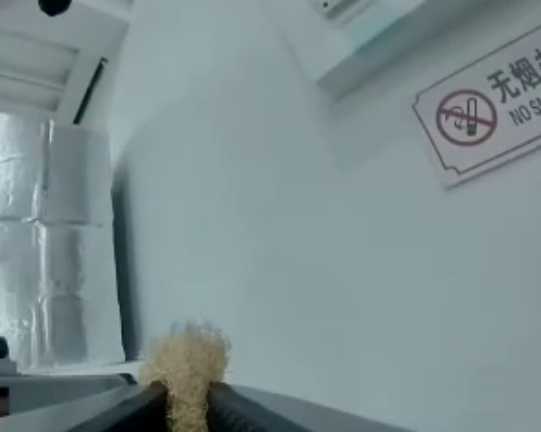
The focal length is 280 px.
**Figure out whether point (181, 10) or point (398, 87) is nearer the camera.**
point (398, 87)

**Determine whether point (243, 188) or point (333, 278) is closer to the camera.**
point (333, 278)

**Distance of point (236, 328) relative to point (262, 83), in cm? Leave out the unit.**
41.4

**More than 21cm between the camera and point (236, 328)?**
yes

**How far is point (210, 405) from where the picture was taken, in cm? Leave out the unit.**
8.7

